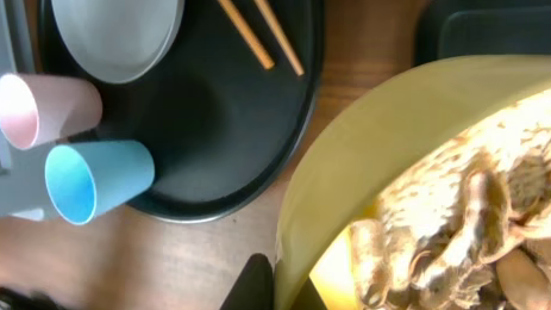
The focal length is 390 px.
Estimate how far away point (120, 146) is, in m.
0.391
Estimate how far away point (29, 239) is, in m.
0.595
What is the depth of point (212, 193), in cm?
38.3
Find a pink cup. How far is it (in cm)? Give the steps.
Position in the image: (48, 105)
Endpoints: (48, 75), (48, 141)
Apparent span = 141 - 75 = 66 px
Actual span ≈ 7.0 cm
Distance from the camera = focal length × actual span / apparent span = 390 × 7.0 / 66 = 41.4 cm
